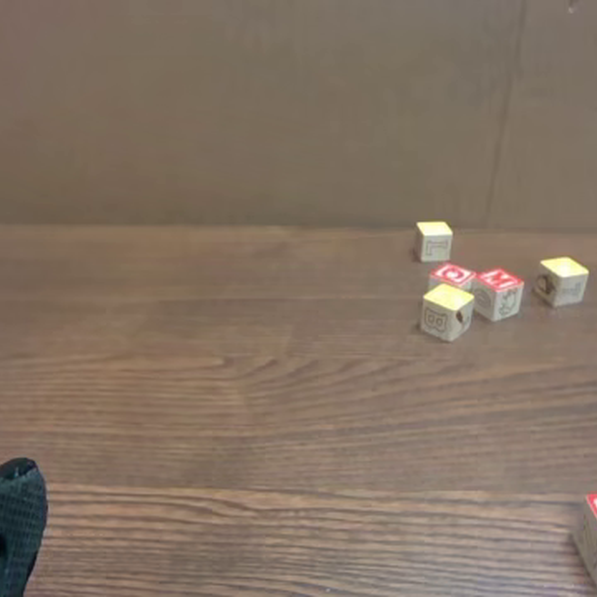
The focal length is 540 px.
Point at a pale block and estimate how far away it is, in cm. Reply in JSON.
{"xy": [496, 284], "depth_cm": 43.7}
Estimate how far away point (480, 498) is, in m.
0.295
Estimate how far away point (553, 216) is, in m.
0.605
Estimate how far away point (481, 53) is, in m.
0.525
